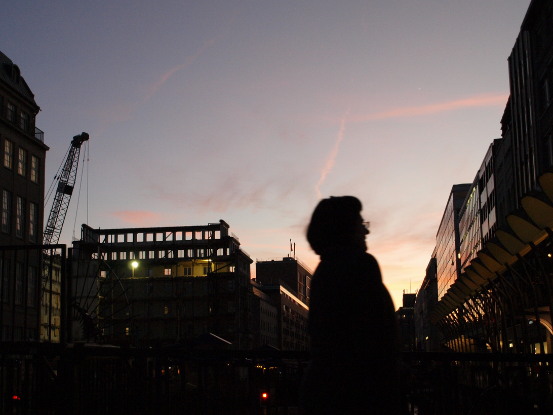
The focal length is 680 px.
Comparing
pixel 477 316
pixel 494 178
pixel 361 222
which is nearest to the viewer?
pixel 361 222

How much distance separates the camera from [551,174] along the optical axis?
41.6ft

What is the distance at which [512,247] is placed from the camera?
1799cm

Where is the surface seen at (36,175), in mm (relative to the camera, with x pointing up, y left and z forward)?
(2292, 17145, 49397)

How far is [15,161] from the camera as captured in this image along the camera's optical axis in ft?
153

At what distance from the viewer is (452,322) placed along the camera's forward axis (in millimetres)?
40411

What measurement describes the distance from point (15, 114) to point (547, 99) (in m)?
34.7

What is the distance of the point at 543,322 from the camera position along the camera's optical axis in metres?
33.6

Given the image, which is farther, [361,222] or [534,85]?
[534,85]

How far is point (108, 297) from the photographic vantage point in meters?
45.2

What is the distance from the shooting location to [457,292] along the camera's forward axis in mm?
33366

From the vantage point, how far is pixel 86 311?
19.3 metres

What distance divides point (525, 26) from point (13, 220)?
114ft

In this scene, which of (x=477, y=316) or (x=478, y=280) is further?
(x=477, y=316)

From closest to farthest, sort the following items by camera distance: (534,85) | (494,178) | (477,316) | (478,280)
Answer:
(478,280)
(477,316)
(534,85)
(494,178)

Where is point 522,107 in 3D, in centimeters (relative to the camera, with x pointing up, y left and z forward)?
(650, -1605, 4361)

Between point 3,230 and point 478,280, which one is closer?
point 478,280

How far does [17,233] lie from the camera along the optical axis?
46147 millimetres

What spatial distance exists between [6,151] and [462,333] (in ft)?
104

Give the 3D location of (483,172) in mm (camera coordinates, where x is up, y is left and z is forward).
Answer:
(3518, -20793, 67250)

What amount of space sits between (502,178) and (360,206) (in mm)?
54638

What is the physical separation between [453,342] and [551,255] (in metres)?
29.4

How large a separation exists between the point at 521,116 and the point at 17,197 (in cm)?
3398
